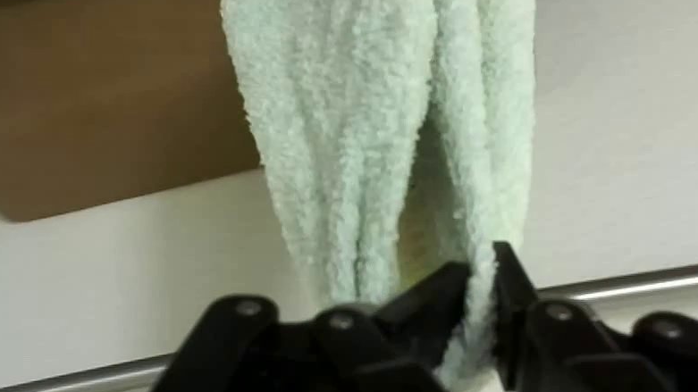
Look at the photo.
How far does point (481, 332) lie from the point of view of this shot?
15.9 cm.

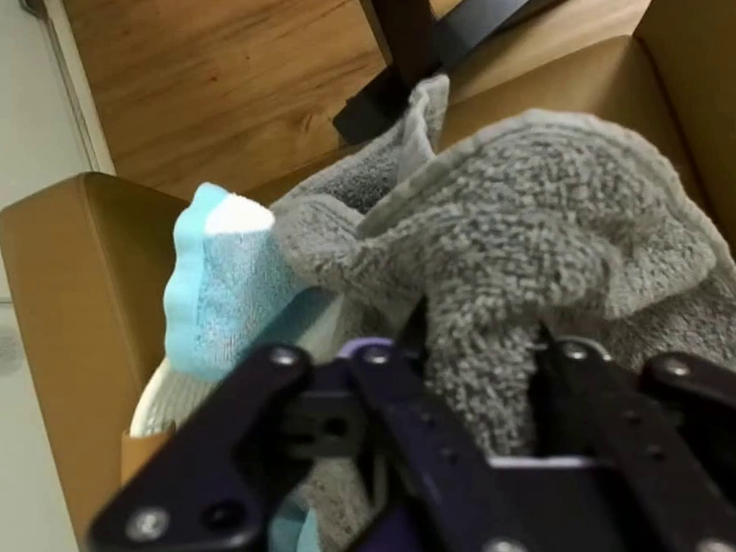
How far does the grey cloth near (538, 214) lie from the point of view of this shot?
15.1 cm.

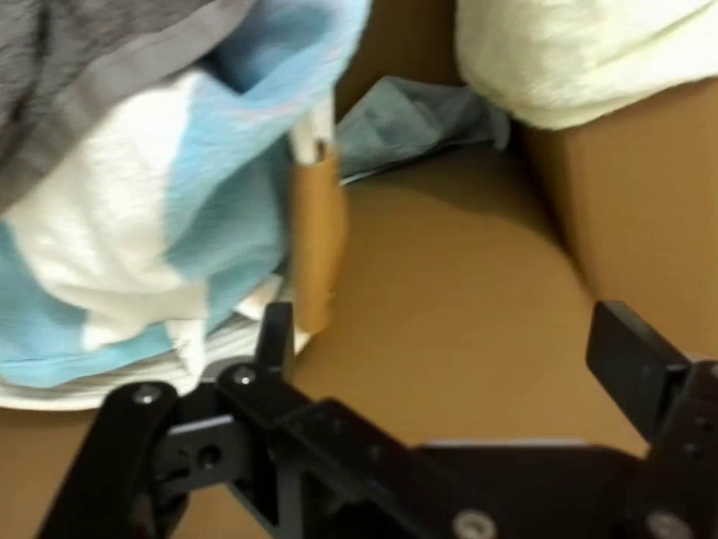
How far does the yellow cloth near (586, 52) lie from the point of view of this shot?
31.7 cm.

